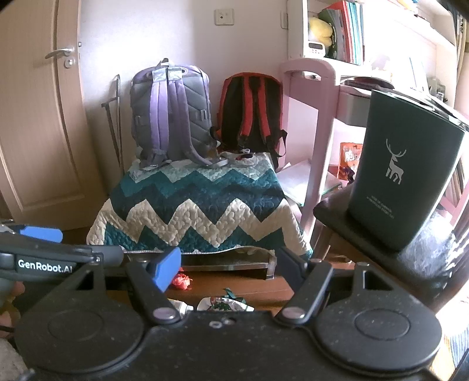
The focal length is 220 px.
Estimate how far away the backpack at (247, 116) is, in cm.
93.2
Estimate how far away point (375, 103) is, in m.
0.318
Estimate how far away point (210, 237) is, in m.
0.678
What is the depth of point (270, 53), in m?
0.800
